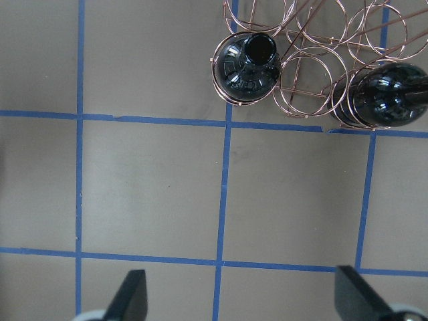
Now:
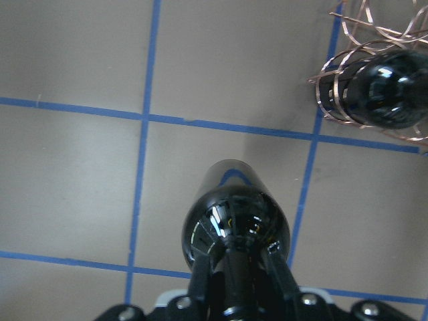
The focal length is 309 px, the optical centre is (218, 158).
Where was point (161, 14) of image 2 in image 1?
[86, 28]
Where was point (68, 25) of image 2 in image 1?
[10, 43]
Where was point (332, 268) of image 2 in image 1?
[259, 242]
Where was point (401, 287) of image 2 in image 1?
[326, 257]
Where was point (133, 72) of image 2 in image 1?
[66, 79]
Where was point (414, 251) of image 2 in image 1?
[332, 222]
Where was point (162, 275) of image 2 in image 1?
[106, 258]
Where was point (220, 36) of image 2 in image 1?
[137, 43]
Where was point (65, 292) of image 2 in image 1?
[21, 280]
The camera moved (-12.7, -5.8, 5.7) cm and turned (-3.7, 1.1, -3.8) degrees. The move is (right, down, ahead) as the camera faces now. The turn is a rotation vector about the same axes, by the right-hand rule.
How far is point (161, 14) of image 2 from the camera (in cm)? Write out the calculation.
In image 1: (86, 28)
Lens distortion: small
With the camera's turn undone = (86, 28) rotated by (3.7, -1.1, 3.8) degrees = (85, -7)
Parallax in x = 85 - 161 = -76 px
Pixels from centre = 85 - 218 = -133 px
Depth = (focal length * move right - pixels from centre * move ahead) / parallax = (309 * (-12.7) - (-133) * 5.7) / (-76) = (-3924.3 - (-758.1)) / (-76) = -3166.2 / (-76) = 41.7 cm
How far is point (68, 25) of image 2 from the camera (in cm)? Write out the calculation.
In image 1: (10, 43)
Lens distortion: small
With the camera's turn undone = (10, 43) rotated by (3.7, -1.1, 3.8) degrees = (4, 3)
Parallax in x = 4 - 68 = -64 px
Pixels from centre = 4 - 218 = -214 px
Depth = (focal length * move right - pixels from centre * move ahead) / parallax = (309 * (-12.7) - (-214) * 5.7) / (-64) = (-3924.3 - (-1219.8)) / (-64) = -2704.5 / (-64) = 42.3 cm
